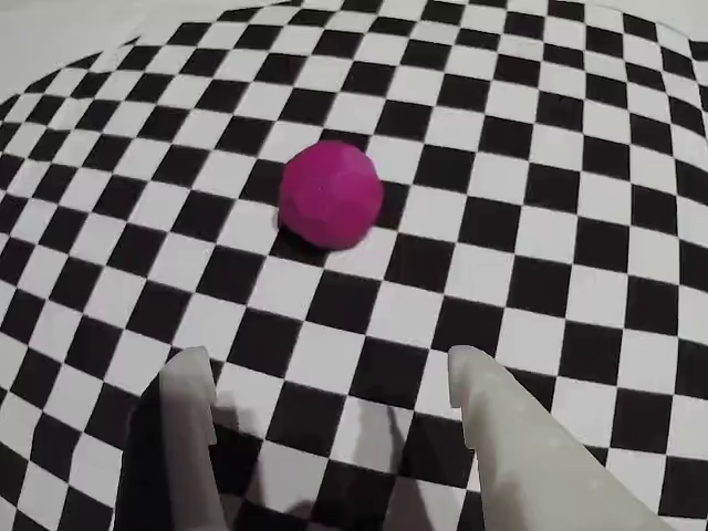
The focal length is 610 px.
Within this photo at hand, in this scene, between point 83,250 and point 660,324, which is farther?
point 83,250

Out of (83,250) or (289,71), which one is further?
(289,71)

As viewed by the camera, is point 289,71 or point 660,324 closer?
point 660,324

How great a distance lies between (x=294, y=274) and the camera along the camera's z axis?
0.20m

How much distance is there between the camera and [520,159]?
0.22 metres

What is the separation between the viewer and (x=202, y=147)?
0.751ft

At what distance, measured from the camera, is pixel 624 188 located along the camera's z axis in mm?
212

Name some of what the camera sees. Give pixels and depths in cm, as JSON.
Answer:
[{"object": "pink ball", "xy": [332, 194], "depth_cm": 18.0}]

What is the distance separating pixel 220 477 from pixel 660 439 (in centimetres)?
13.4

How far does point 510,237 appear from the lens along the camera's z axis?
20.3 centimetres

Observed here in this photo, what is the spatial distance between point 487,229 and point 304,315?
0.222ft

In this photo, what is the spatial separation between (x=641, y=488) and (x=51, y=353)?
7.98 inches

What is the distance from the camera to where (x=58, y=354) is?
18.3 cm

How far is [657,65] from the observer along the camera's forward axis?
0.25 metres

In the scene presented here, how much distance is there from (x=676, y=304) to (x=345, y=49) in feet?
0.57

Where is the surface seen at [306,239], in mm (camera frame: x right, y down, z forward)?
(-29, -7, 191)

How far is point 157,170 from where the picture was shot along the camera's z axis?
0.22 metres

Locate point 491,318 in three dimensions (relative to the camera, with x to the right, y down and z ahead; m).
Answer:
(0.030, 0.018, 0.188)
